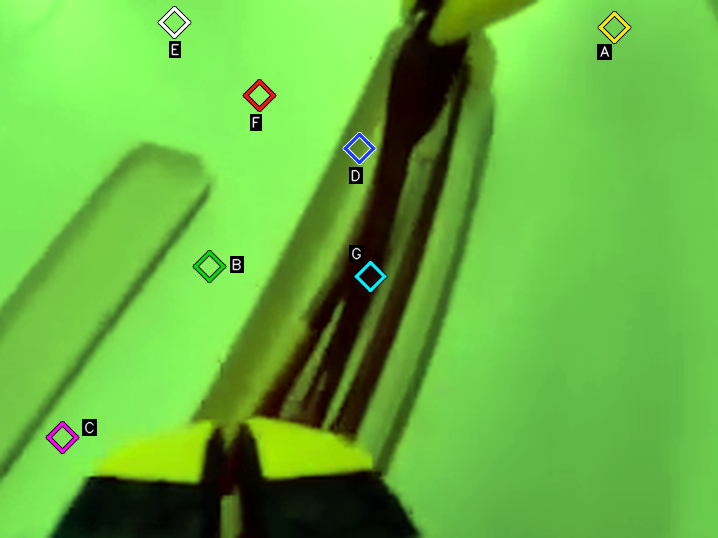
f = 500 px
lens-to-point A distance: 23.7 cm
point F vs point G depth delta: 7.2 cm
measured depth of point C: 15.2 cm
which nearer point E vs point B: point B
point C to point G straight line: 12.7 cm
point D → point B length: 7.3 cm
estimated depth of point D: 17.7 cm
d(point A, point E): 29.6 cm
